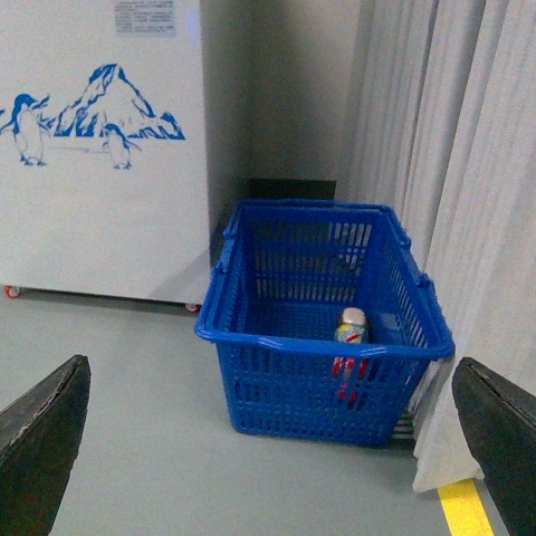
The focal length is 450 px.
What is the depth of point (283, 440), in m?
0.718
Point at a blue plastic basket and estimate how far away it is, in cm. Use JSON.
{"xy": [299, 261], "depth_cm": 93.7}
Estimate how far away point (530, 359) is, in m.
0.488
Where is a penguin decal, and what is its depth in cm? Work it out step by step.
Position in the image: (26, 125)
Edges: (20, 161), (27, 93)
Apparent size = √((27 - 20)² + (161 - 93)²) = 68 px
Real size ≈ 12.2 cm
Distance from the camera = focal length · real size / apparent size = 450 · 12.2 / 68 = 80.7 cm
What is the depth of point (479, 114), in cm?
50.0
